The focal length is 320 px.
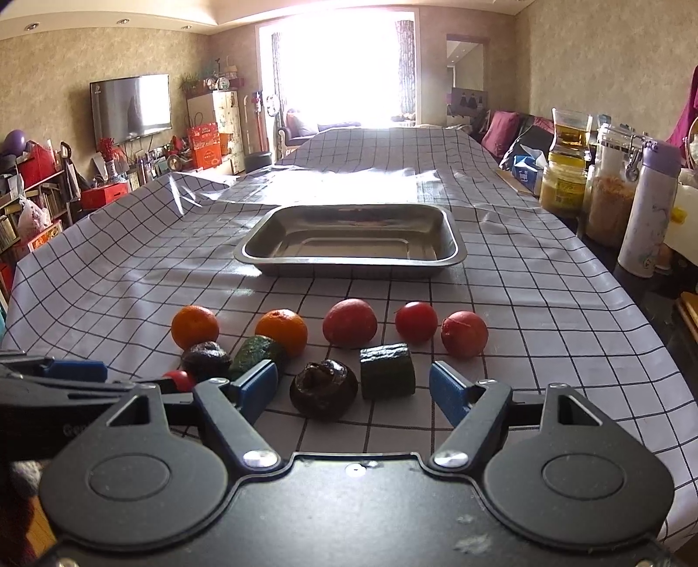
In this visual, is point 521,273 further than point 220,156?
No

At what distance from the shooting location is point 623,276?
0.328 metres

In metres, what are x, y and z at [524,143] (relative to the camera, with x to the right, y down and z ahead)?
(0.548, -0.469, 0.897)

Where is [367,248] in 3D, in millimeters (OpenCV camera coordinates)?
(13, -47, 408)

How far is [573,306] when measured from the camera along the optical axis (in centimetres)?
28.4

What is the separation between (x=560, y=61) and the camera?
1.940 m

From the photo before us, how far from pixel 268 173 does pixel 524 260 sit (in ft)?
2.219

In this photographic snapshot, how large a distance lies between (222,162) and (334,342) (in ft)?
13.124

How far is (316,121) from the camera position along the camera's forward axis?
13.897 ft

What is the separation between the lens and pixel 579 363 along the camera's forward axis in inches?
8.62

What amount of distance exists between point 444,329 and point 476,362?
3.9 centimetres

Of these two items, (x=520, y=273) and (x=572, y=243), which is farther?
(x=572, y=243)

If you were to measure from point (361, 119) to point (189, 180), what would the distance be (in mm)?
4133

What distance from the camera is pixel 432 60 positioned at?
3270 mm

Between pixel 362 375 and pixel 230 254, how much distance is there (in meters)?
0.290

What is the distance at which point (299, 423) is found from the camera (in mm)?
196

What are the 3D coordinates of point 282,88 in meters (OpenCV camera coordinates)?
(-1.084, -2.826, 3.946)

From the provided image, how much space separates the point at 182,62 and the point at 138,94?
3.146 feet

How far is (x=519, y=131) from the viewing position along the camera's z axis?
9.170 ft

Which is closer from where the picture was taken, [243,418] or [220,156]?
[243,418]

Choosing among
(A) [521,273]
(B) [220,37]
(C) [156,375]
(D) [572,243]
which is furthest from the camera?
(B) [220,37]

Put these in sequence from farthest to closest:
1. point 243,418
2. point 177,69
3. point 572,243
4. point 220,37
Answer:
point 220,37, point 177,69, point 572,243, point 243,418

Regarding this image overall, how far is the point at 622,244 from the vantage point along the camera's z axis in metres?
0.353
